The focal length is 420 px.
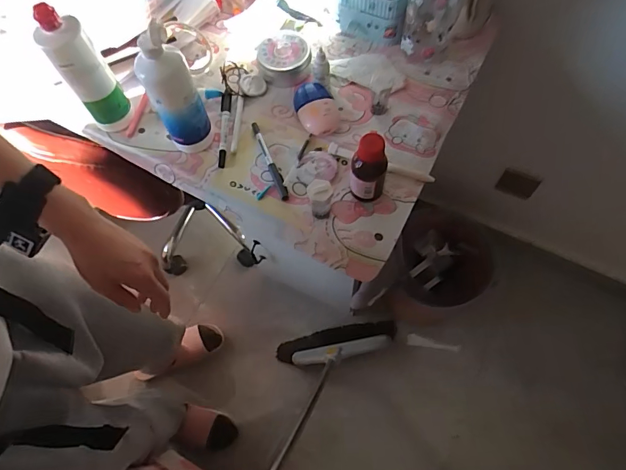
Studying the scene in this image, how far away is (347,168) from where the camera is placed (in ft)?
1.936

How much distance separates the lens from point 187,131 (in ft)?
1.870

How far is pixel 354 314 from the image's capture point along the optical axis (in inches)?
49.20

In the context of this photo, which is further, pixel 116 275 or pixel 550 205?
pixel 550 205

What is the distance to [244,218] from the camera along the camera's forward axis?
1.913 ft

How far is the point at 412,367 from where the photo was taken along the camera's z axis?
3.913ft

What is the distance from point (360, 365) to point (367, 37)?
874 millimetres

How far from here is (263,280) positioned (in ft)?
4.147

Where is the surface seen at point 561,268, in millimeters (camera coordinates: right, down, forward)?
(718, 96, 1222)

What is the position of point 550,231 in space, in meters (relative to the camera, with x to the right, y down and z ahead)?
(0.675, -0.011, 1.201)

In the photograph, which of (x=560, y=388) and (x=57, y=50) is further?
(x=560, y=388)

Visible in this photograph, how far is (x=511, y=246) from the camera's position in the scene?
123.1cm

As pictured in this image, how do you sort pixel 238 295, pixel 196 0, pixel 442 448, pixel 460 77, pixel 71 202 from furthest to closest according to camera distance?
pixel 238 295
pixel 442 448
pixel 196 0
pixel 460 77
pixel 71 202

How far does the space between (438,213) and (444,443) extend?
0.602m

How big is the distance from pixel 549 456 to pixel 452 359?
0.330m

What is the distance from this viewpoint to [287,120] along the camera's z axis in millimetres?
619

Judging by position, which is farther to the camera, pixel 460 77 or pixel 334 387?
pixel 334 387

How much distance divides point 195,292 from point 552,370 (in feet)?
3.505

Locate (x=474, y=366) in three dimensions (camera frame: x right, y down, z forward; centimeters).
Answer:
(45.0, 36.5, 117.7)

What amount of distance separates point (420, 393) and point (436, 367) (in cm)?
8.5

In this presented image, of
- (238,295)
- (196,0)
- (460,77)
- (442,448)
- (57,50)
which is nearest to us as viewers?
(57,50)

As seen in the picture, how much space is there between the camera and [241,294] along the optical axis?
4.212ft

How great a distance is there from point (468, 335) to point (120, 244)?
103.5 cm
